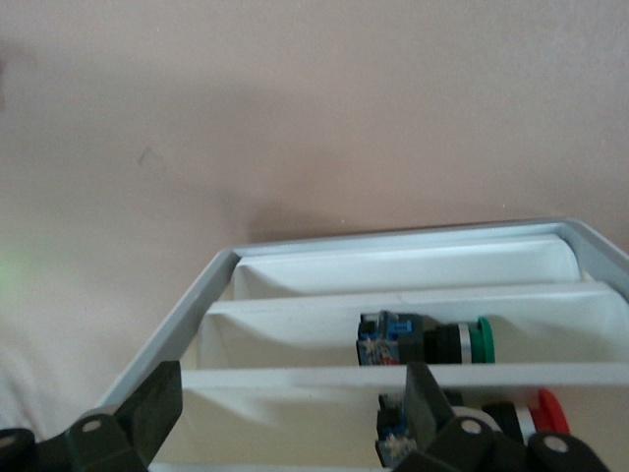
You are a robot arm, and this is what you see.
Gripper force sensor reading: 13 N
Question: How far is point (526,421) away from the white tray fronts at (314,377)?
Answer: 93 mm

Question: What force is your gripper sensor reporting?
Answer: My gripper force sensor is reporting 13 N.

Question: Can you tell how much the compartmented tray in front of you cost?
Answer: No, I can't tell the tray's price from this photo.

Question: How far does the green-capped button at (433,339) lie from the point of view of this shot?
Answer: 220 mm

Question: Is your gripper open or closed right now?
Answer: My gripper is open, with its two black fingers apart.

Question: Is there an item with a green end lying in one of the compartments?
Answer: Yes, there is.

